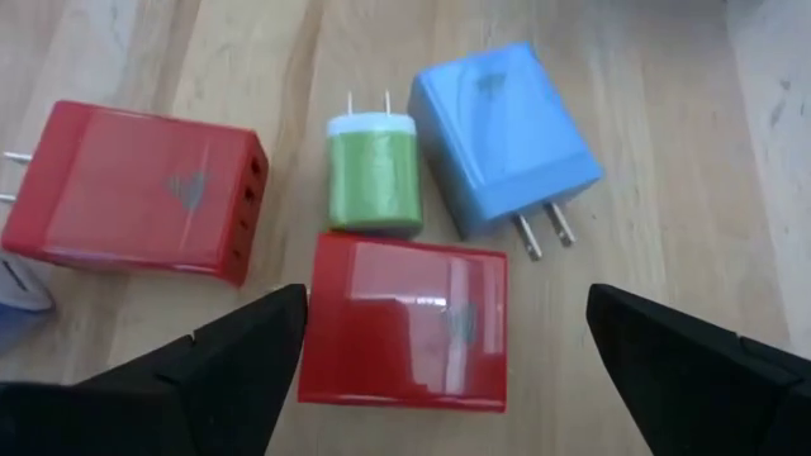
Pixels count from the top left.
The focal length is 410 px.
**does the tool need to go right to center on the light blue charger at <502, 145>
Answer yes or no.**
yes

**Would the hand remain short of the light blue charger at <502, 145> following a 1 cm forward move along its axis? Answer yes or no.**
yes

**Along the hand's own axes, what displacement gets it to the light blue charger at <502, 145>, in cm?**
right by 2 cm, up by 4 cm, forward by 3 cm

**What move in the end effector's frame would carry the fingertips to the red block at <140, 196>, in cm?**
left by 8 cm, up by 3 cm, forward by 1 cm

